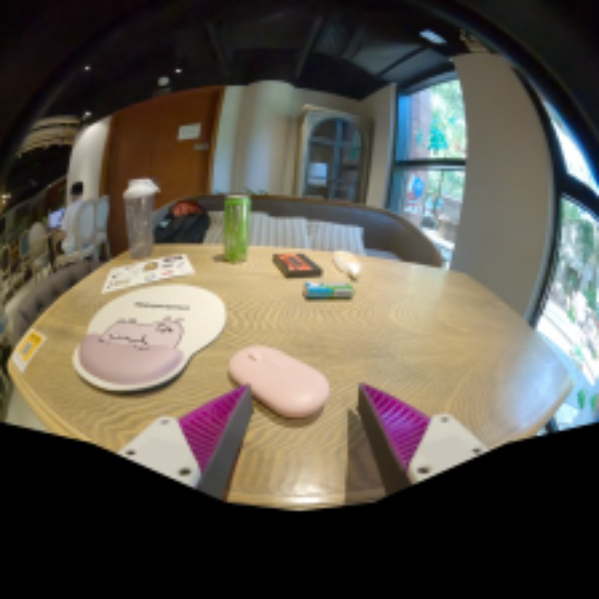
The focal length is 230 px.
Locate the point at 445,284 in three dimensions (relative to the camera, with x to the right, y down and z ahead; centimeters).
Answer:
(39.1, -3.8, 54.2)

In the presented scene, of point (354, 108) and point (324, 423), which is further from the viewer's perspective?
point (354, 108)

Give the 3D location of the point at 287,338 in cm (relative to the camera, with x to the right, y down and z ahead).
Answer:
(-1.6, 4.9, 29.0)

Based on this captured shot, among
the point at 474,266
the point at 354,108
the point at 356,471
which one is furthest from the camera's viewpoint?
the point at 354,108

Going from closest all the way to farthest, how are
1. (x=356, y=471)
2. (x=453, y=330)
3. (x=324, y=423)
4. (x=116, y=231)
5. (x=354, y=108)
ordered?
(x=356, y=471) < (x=324, y=423) < (x=453, y=330) < (x=354, y=108) < (x=116, y=231)

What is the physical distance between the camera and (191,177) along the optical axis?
8.153ft

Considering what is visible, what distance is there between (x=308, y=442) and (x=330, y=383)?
0.07 metres

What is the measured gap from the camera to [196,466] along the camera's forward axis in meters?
0.06

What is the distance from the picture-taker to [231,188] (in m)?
2.56

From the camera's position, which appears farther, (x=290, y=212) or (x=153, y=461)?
(x=290, y=212)

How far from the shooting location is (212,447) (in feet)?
0.26

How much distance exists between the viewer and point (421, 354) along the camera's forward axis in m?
0.28

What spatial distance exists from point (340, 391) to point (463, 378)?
0.556 feet

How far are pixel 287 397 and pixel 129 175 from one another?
11.792ft

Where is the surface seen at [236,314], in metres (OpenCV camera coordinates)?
(-0.091, 0.022, 0.328)

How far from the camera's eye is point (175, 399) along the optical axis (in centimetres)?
18.2

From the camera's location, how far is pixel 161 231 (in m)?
1.24

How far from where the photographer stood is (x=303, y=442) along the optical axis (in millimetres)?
164

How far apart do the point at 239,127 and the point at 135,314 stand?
293.4 centimetres

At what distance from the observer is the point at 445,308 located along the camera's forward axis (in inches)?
16.01

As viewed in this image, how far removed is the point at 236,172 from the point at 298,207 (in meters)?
1.57

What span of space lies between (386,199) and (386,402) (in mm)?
2431
